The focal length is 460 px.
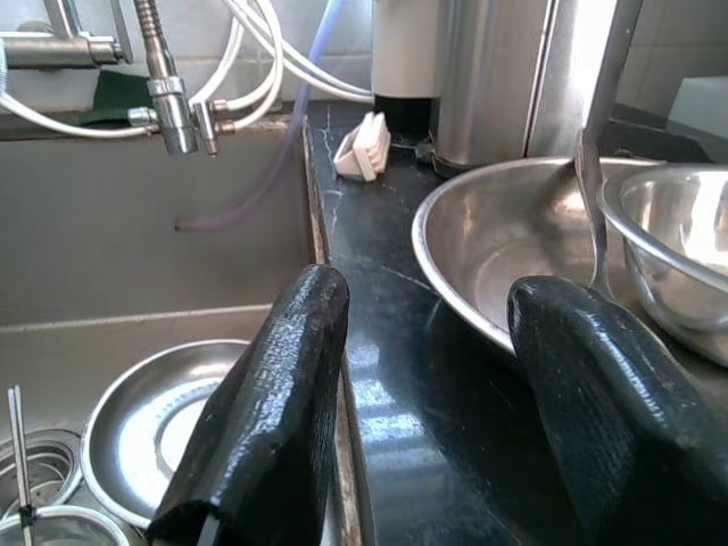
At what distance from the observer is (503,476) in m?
0.123

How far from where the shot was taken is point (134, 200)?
47.3 cm

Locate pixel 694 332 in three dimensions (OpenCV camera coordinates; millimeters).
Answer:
(111, 22, 147)

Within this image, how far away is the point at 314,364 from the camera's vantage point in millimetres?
65

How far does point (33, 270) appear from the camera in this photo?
50.2 centimetres

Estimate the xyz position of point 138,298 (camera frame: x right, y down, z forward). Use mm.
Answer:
(-266, 39, 538)

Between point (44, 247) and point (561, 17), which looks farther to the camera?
point (44, 247)

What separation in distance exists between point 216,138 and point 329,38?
194 mm

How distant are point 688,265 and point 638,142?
293 millimetres

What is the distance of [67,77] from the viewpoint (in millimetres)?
441

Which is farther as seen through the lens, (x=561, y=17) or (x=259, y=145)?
(x=259, y=145)

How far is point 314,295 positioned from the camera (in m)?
0.081

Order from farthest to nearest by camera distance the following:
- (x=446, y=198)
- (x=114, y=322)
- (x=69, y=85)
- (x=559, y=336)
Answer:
(x=114, y=322) > (x=69, y=85) > (x=446, y=198) > (x=559, y=336)

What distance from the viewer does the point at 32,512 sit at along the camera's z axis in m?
0.317

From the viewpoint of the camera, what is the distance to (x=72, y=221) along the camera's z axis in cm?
47.7

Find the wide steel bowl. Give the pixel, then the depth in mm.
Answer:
(501,267), 204 mm

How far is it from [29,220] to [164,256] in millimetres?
136

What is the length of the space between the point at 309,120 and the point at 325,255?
0.785 feet
